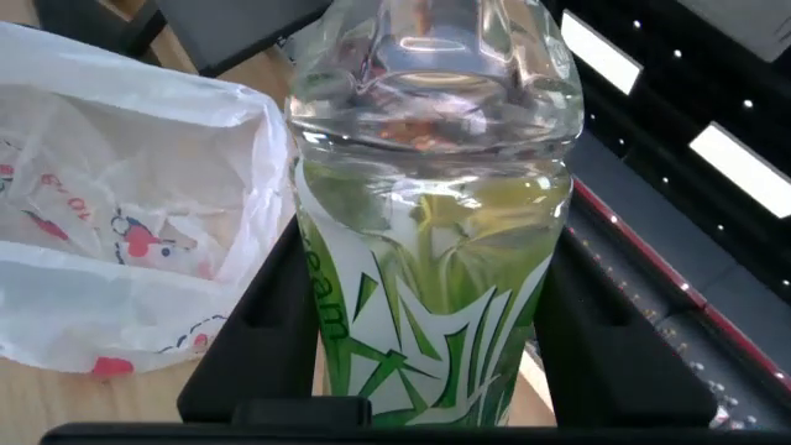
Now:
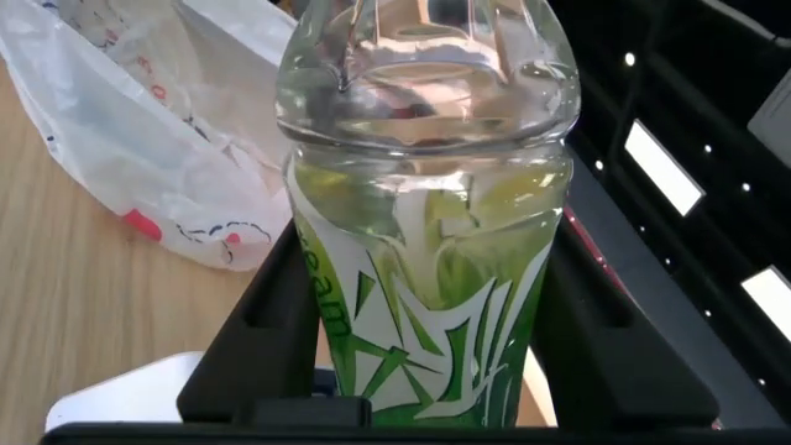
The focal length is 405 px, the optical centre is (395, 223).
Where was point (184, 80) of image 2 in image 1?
[98, 170]
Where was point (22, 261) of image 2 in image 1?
out of view
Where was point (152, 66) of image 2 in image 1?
[59, 176]
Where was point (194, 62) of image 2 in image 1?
[101, 143]
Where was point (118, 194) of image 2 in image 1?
[79, 355]
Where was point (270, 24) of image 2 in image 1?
[164, 86]
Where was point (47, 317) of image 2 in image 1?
out of view
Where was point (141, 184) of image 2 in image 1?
[97, 340]
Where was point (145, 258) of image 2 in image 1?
[125, 390]
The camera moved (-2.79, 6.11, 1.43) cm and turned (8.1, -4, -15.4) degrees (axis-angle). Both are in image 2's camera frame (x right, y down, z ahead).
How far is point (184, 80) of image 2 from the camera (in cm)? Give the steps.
In image 1: (98, 170)
Lens distortion: small
With the camera's turn undone = (98, 170) rotated by (-8.1, 4, 15.4) degrees = (160, 160)
Shift in y = 160 - 80 = 80 px
Pixels from centre = 160 - 223 = -63 px
Depth = (focal length * move down - pixels from centre * move ahead) / shift = (405 * 6.11 - (-63) * 1.43) / 80 = (2474.55 - (-90.09)) / 80 = 2564.64 / 80 = 32.1 cm
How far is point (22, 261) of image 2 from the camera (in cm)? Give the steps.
In image 1: out of view, so can't triangulate
Depth by eye ≈ 14.0 cm
